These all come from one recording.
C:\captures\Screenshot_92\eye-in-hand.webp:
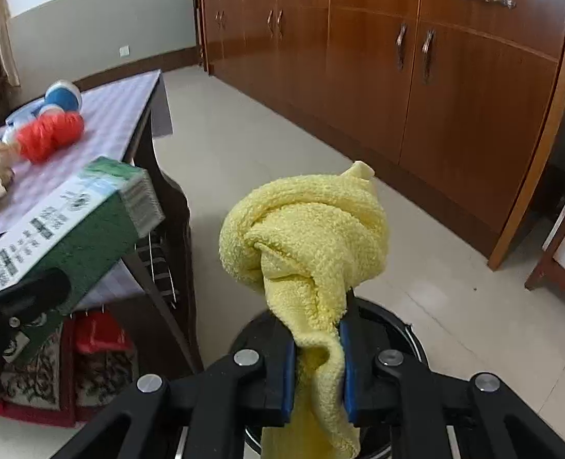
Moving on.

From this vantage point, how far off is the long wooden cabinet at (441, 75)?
63.8 centimeters.
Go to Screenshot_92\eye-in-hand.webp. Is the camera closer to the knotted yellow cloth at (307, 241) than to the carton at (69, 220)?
Yes.
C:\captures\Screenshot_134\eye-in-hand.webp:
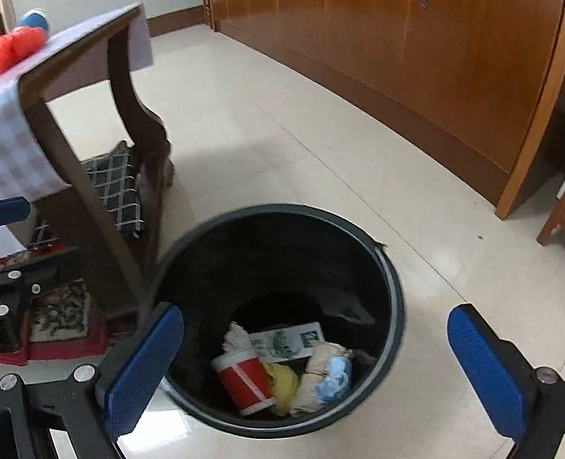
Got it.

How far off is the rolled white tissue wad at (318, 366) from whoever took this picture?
38.7 centimeters.
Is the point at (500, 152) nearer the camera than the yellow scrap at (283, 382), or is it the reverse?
The yellow scrap at (283, 382).
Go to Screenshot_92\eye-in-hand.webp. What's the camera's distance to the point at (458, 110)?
63.9 centimeters.
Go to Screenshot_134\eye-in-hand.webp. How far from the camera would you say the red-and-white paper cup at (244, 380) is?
35.7 centimeters.
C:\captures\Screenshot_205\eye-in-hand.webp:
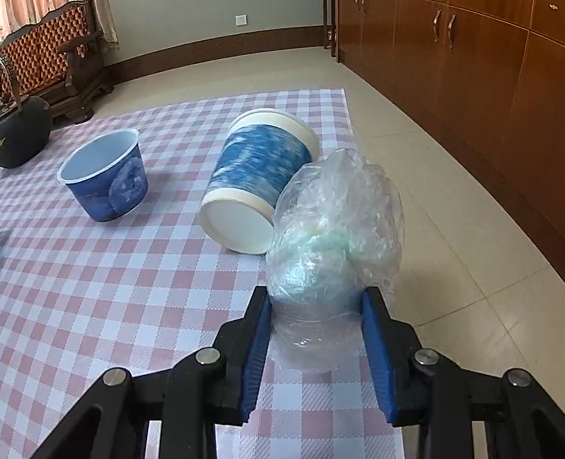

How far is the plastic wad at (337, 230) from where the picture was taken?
11.6 centimeters.
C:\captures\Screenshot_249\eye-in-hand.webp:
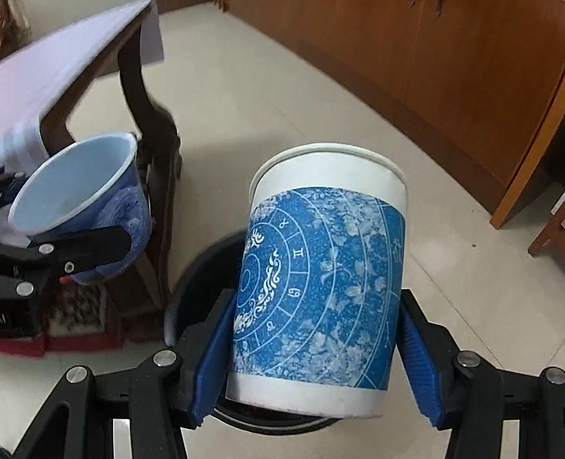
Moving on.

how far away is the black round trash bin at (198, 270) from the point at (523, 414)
33.9 centimeters.
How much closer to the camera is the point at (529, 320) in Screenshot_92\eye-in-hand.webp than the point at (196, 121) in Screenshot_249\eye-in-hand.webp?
39.5 centimeters.
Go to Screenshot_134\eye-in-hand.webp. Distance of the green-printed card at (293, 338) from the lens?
45.1 centimeters.
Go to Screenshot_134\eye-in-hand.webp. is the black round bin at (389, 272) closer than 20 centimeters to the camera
No.
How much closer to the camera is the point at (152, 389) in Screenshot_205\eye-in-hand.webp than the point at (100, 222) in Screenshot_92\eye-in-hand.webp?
7.4 centimeters.
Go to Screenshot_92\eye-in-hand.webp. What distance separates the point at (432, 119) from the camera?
72.3 centimeters.
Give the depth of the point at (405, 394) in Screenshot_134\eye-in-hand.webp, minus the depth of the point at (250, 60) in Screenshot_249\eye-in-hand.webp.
-87.1 centimeters.
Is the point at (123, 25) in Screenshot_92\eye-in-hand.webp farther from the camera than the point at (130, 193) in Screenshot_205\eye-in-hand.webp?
Yes.
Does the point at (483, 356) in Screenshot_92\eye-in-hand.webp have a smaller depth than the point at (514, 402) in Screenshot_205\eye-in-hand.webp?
No.
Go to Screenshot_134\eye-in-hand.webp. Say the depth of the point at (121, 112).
62.2 centimeters.
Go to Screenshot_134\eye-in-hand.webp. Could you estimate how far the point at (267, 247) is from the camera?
38.5 centimeters.
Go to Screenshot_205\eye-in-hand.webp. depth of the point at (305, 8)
206.6 centimeters.
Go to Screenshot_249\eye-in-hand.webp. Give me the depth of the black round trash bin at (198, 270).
35.4 centimeters.
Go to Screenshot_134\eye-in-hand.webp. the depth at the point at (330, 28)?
89.8 centimeters.
